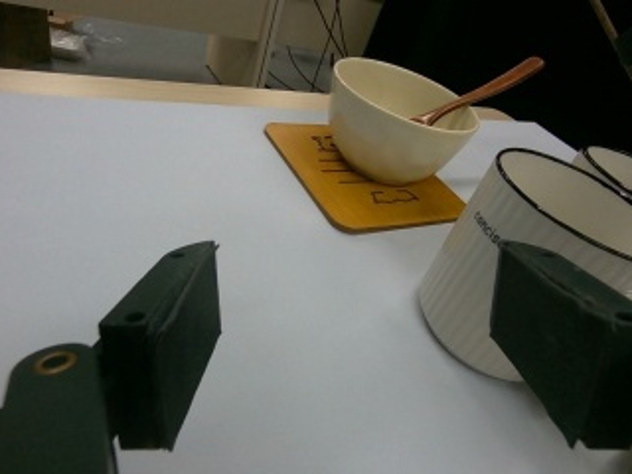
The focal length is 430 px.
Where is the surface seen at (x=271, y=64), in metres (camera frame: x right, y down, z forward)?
(-0.240, -0.932, 2.299)

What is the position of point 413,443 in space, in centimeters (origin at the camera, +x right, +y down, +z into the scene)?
(4.2, 9.0, 18.4)

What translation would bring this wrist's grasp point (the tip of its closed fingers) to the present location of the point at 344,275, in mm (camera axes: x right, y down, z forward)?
(5, 16, 141)

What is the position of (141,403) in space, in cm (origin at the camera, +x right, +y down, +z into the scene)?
(-2.7, 2.6, 6.6)

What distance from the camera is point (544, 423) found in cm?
21.3

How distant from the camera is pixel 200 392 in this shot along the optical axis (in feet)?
0.567

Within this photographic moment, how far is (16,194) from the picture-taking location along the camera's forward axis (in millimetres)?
224

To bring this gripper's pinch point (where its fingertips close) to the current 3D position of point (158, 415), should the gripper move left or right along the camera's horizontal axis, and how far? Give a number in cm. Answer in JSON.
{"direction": "left", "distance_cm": 3.6}

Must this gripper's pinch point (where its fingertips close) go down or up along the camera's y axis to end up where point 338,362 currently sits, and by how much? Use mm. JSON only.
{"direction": "down", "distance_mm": 53}

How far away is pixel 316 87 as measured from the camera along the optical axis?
218.8 cm

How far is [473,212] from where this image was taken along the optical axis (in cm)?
20.8

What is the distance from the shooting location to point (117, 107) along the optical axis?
12.55 inches

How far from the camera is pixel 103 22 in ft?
6.972

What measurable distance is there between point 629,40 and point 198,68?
205.5cm

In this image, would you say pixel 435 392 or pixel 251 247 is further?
pixel 251 247

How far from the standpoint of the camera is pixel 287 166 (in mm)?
328

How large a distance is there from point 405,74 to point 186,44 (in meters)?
2.206

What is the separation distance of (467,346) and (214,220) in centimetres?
15.7

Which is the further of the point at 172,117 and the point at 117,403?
the point at 172,117

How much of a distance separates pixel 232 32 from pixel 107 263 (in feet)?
5.145

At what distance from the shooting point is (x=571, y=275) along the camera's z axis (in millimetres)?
80

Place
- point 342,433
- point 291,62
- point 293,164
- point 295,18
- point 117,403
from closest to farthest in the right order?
point 117,403
point 342,433
point 293,164
point 295,18
point 291,62

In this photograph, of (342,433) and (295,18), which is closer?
(342,433)

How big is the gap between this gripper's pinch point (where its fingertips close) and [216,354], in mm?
104

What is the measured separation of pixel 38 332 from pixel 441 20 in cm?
150.8

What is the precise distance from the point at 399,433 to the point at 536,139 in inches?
20.57

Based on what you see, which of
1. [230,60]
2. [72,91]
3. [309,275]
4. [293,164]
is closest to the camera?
[309,275]
